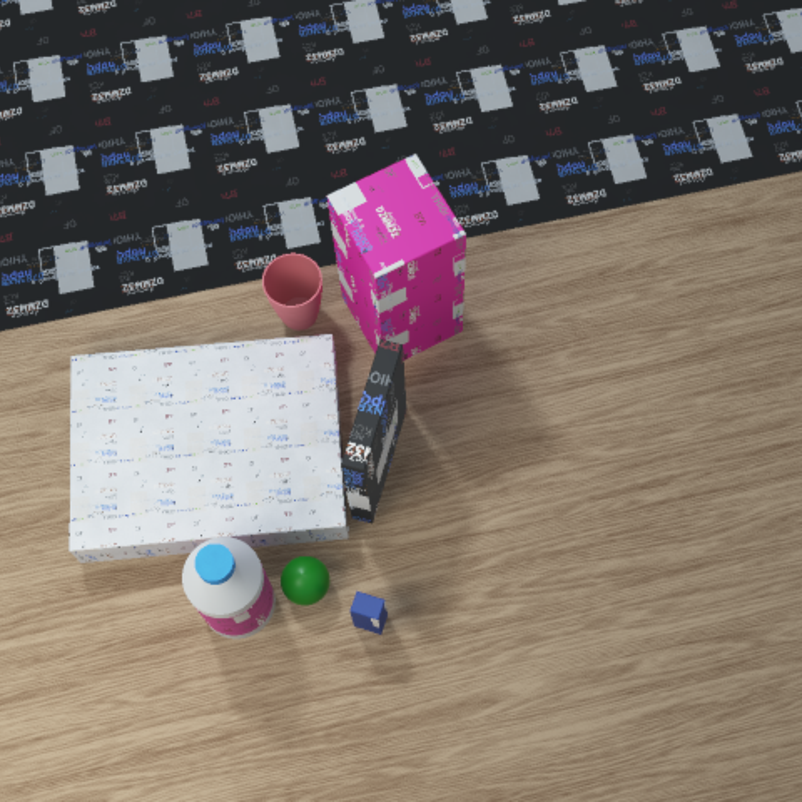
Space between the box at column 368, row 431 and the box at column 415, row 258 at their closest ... 3 centimetres
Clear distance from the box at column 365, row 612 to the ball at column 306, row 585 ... 3 centimetres
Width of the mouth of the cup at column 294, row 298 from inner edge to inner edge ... 5 centimetres
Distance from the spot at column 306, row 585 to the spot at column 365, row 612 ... 6 centimetres
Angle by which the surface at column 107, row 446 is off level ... 0°
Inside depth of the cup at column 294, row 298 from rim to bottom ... 7 centimetres
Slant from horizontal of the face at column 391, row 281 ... 90°
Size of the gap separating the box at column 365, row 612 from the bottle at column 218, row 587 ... 7 centimetres
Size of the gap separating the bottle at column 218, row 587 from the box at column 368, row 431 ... 9 centimetres
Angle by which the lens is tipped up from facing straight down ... 21°
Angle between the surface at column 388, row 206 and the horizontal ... 0°
